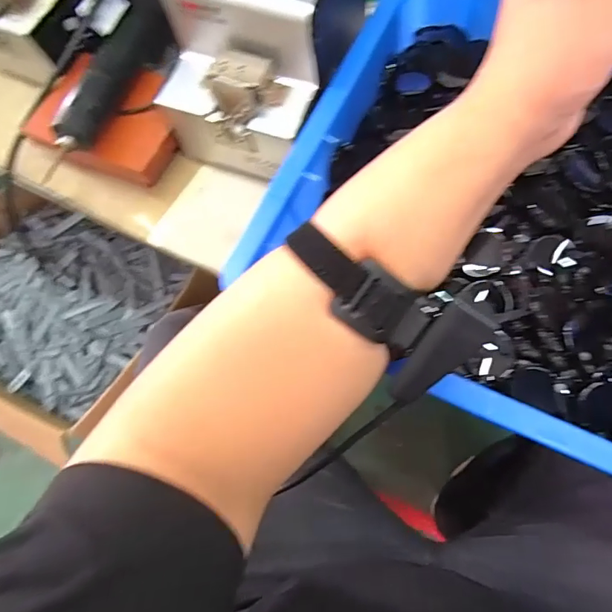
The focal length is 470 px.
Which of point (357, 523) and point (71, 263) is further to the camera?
point (71, 263)

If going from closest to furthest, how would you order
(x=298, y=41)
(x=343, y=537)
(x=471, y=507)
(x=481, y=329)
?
1. (x=481, y=329)
2. (x=298, y=41)
3. (x=343, y=537)
4. (x=471, y=507)

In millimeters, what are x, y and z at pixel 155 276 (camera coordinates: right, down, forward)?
(-261, -58, 881)

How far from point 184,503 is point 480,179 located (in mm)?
233

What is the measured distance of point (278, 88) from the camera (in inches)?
14.94

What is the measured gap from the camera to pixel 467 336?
0.244m

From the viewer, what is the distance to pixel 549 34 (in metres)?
0.196

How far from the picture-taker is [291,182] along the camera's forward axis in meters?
0.350

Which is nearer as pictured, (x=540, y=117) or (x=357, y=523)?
(x=540, y=117)

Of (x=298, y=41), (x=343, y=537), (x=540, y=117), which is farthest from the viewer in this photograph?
(x=343, y=537)

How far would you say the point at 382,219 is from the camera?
224mm

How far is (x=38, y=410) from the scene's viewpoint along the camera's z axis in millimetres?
785

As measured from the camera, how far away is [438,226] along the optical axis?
0.226 m

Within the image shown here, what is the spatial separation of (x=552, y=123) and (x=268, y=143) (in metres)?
0.230

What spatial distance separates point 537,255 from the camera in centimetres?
33.9

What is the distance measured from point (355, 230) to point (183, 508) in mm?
175

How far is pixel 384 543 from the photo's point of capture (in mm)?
449

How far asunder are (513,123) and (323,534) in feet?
1.253

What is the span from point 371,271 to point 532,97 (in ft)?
0.369

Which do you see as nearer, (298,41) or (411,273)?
(411,273)

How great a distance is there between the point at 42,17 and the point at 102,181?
0.486 feet

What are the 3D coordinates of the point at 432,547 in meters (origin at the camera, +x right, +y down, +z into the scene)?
(0.129, 0.236, 0.466)

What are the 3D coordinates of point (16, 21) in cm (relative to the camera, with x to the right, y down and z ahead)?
(-24.9, -25.3, 43.0)
